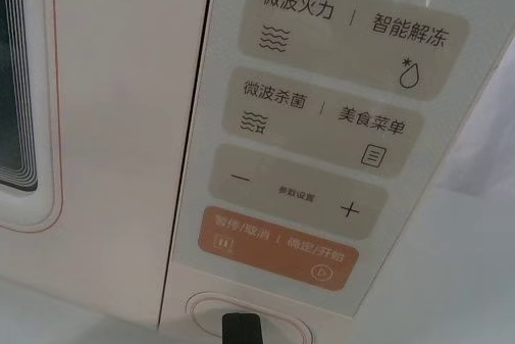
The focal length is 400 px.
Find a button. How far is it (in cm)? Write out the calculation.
Location: (254, 180)
Edges: (213, 169), (378, 216)
Apparent span = sqrt((378 - 213)**2 + (216 - 169)**2) = 172 px
Real span ~ 5.8 cm
Distance from the camera = focal length * real span / apparent span = 400 * 5.8 / 172 = 13.5 cm
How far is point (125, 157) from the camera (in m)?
0.148
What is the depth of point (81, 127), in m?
0.146
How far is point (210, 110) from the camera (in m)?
0.129
